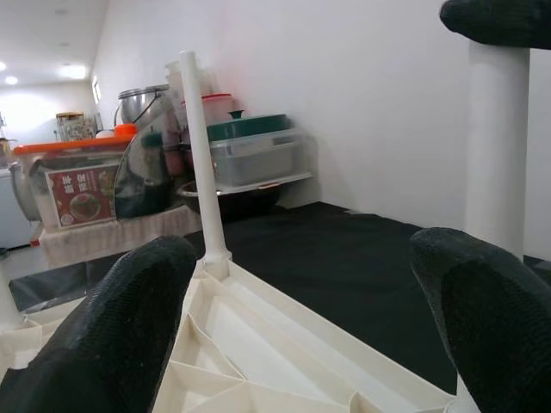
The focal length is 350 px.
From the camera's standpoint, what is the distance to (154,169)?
3.918ft

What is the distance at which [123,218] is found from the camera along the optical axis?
1138 mm

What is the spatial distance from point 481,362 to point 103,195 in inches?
47.67

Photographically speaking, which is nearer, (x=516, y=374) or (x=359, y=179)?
(x=516, y=374)

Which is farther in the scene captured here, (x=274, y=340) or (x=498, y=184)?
(x=274, y=340)

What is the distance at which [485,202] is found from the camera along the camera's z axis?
0.625 ft

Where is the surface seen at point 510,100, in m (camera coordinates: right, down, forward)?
(0.114, -0.053, 0.177)

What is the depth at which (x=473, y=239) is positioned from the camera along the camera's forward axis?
0.087m

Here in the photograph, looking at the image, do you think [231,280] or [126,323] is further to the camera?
[231,280]

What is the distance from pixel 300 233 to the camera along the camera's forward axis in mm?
827

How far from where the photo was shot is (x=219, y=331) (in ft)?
1.447

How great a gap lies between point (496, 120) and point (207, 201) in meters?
0.484

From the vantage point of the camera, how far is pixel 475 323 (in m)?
0.075

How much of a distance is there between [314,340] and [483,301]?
366mm

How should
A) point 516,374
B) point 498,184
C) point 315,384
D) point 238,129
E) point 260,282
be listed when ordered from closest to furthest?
1. point 516,374
2. point 498,184
3. point 315,384
4. point 260,282
5. point 238,129

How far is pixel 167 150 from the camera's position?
4.040 feet

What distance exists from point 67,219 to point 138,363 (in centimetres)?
120.7

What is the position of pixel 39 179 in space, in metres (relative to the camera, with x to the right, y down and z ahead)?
(-0.731, -0.080, 1.053)

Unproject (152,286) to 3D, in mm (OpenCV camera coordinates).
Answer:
(-28, 17, 75)

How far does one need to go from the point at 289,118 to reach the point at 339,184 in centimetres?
27.9

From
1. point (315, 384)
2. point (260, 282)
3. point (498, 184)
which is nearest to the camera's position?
point (498, 184)

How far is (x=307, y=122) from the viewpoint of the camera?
1.029 m

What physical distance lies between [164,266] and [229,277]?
53.0cm
